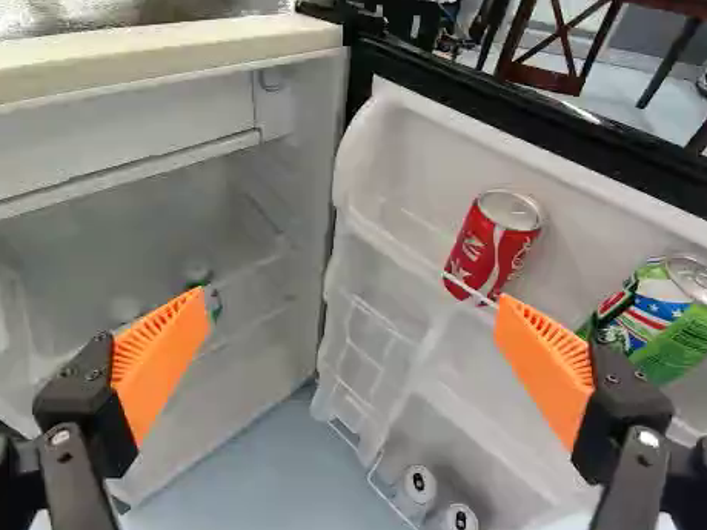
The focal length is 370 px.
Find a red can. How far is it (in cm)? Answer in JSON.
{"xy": [501, 228], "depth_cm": 28.2}
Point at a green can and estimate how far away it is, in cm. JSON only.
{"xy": [672, 314], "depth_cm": 23.1}
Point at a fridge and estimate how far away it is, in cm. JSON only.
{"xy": [48, 182], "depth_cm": 33.7}
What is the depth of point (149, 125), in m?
0.375
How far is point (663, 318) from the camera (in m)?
0.235
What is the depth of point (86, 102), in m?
0.322
